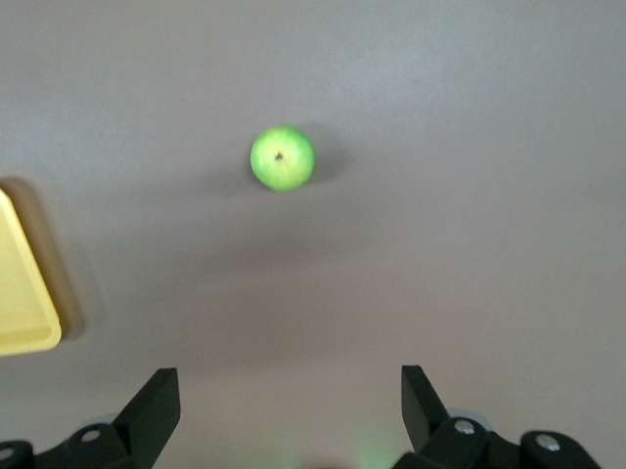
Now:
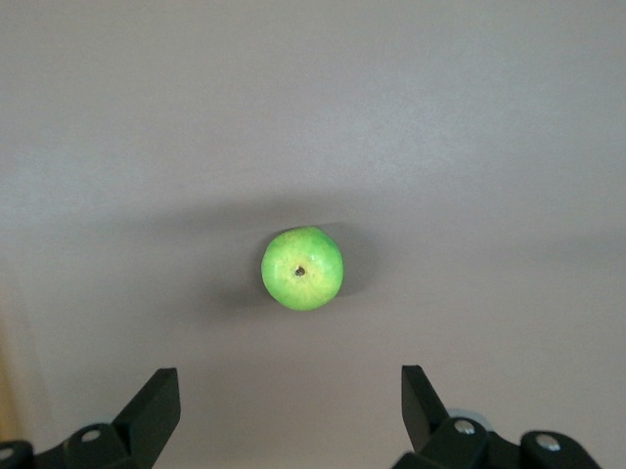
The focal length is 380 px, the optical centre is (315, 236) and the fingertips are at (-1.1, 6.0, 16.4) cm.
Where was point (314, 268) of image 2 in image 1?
[289, 153]
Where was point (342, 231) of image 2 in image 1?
[314, 128]
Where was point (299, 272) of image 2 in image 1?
[278, 157]
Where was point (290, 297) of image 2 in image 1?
[272, 177]
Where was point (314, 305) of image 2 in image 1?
[291, 183]
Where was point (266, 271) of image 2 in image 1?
[253, 158]
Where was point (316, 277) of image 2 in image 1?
[291, 161]
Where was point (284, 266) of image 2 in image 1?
[266, 153]
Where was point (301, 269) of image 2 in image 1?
[280, 154]
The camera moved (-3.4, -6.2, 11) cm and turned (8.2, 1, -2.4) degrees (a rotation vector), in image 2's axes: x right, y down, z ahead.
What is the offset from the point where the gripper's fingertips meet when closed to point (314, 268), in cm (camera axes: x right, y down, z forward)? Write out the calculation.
Match in image 1: (289, 153)
Lens distortion: small
With the camera's turn undone = (289, 153) rotated by (-8.2, -1, 2.4) degrees = (285, 207)
Shift in y = 207 - 268 = -61 px
Pixels from centre = 207 - 236 = -29 px
Depth = (focal length * move down - pixels from centre * move ahead) / shift = (380 * (-6.2) - (-29) * 11) / (-61) = (-2356 - (-319)) / (-61) = -2037 / (-61) = 33.4 cm
Right of the camera = (x - centre x) * depth / focal length = (314 - 315) * 33.4 / 380 = -0.1 cm
Down from the camera = (y - centre y) * depth / focal length = (268 - 236) * 33.4 / 380 = 2.8 cm
Offset = (right, down, depth) - fingertips = (-0.1, 2.8, 33.4) - (-1.1, 6.0, 16.4) = (1.0, -3.2, 17.0) cm
Would the fingertips close on that exact spot? no
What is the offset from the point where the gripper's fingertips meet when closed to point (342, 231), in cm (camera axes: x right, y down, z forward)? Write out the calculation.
Match in image 1: (314, 128)
Lens distortion: small
With the camera's turn undone = (314, 128) rotated by (-8.2, -1, 2.4) degrees = (311, 185)
Shift in y = 185 - 231 = -46 px
Pixels from centre = 185 - 236 = -51 px
Depth = (focal length * move down - pixels from centre * move ahead) / shift = (380 * (-6.2) - (-51) * 11) / (-46) = (-2356 - (-561)) / (-46) = -1795 / (-46) = 39.0 cm
Right of the camera = (x - centre x) * depth / focal length = (342 - 315) * 39.0 / 380 = 2.8 cm
Down from the camera = (y - centre y) * depth / focal length = (231 - 236) * 39.0 / 380 = -0.5 cm
Offset = (right, down, depth) - fingertips = (2.8, -0.5, 39.0) - (-1.1, 6.0, 16.4) = (3.9, -6.5, 22.6) cm
Would the fingertips close on that exact spot? no
